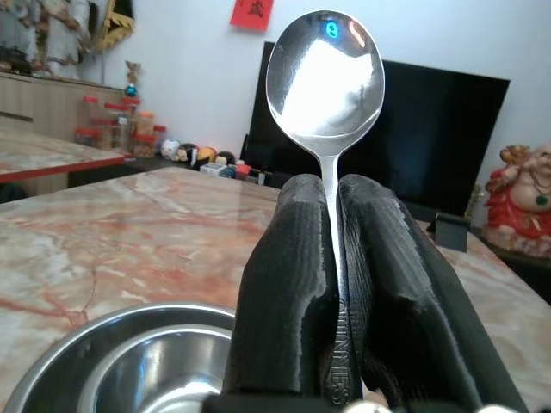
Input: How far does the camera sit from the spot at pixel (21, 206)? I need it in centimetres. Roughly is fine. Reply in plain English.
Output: About 53 cm.
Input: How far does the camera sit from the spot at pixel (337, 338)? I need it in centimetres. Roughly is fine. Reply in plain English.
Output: About 7 cm.
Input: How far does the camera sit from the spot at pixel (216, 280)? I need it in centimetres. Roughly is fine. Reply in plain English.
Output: About 41 cm.
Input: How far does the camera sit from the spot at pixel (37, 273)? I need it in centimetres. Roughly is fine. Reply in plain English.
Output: About 36 cm.
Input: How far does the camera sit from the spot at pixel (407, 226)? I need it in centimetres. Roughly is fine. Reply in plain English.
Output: About 7 cm.
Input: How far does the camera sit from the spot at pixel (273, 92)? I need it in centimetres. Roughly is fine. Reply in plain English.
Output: About 12 cm.
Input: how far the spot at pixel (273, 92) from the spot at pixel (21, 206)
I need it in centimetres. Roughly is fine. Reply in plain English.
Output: roughly 57 cm
